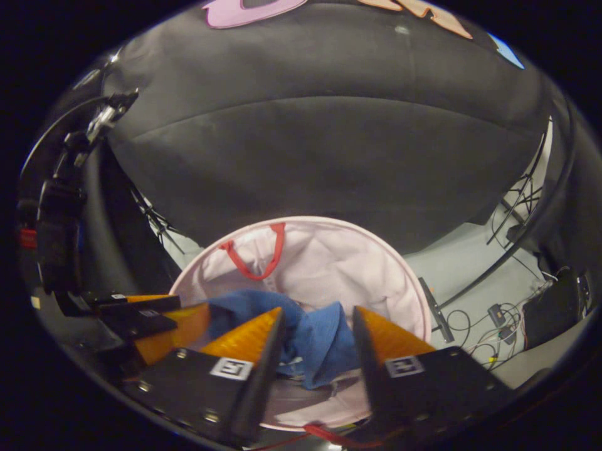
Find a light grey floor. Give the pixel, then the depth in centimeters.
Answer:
(466, 264), 69.1 centimeters

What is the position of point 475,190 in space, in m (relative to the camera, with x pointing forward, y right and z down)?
(0.473, 0.578, -0.140)

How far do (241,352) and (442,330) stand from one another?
85.7cm

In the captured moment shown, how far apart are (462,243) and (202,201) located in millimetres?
1123

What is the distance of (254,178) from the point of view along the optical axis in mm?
485

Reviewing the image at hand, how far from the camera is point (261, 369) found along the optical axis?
73 mm

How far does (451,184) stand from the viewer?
1.524 ft

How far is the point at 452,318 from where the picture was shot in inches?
22.58

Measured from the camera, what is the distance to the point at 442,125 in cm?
32.8

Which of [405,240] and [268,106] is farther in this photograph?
[405,240]

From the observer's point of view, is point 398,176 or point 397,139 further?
point 398,176

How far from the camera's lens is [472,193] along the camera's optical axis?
0.487 meters

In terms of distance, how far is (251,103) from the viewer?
0.341 metres

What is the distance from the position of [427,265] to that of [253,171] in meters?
0.823

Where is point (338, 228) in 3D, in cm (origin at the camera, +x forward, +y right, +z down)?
(33.6, 6.4, 0.5)

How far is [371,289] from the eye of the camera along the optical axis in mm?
320

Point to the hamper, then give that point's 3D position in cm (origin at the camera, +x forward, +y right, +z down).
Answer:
[354,264], at (34.6, 9.6, 7.9)

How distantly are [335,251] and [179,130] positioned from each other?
479mm

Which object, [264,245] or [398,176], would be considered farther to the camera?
[398,176]
